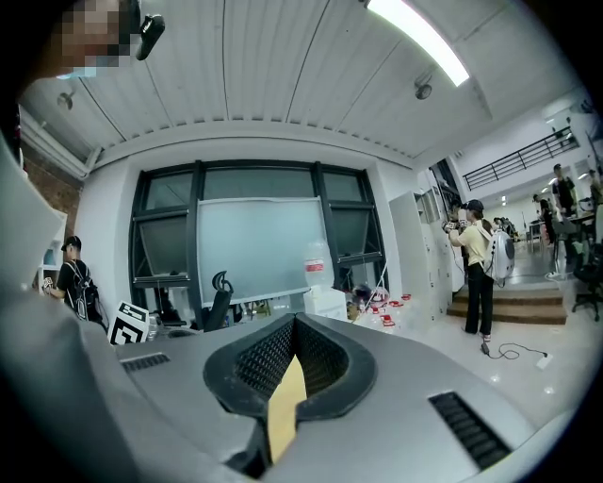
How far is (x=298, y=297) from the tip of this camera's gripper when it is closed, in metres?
1.769

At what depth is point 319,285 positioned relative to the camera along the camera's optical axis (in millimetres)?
1163

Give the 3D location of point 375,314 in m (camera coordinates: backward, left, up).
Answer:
(-1.373, -0.830, -0.805)

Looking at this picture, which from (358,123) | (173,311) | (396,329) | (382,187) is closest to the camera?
(396,329)

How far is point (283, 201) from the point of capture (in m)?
1.793

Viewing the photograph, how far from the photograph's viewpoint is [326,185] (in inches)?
83.45

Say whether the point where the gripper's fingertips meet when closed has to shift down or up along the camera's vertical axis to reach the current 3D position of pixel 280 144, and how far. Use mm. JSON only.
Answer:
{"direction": "up", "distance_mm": 1235}

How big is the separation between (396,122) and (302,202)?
5.929 ft

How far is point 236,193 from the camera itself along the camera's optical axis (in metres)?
1.710

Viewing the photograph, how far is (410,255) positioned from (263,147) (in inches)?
90.83

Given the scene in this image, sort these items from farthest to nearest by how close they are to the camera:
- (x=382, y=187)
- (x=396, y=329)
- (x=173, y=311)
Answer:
(x=382, y=187) → (x=173, y=311) → (x=396, y=329)

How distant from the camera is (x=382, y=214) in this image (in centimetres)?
198.8

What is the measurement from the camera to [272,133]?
146.7cm

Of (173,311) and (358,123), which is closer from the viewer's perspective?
(173,311)

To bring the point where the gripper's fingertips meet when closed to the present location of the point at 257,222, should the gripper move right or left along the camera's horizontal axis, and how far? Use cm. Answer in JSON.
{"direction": "left", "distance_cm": 50.6}

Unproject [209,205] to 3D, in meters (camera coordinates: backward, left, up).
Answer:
(-1.522, 1.090, 0.440)

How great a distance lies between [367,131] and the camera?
167.7 cm

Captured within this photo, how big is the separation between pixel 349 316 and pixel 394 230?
52.05 inches

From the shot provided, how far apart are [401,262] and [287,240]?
158.5 centimetres

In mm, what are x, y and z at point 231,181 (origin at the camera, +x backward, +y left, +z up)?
(-1705, 916, 798)

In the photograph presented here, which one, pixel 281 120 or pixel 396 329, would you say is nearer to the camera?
pixel 396 329

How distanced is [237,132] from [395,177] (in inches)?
96.70

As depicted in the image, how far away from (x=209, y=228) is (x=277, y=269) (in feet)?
3.059

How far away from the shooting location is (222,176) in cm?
167.8

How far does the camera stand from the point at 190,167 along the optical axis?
1472 mm

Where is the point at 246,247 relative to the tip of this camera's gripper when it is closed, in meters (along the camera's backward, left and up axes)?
(-1.483, 0.617, -0.015)

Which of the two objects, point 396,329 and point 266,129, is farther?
point 266,129
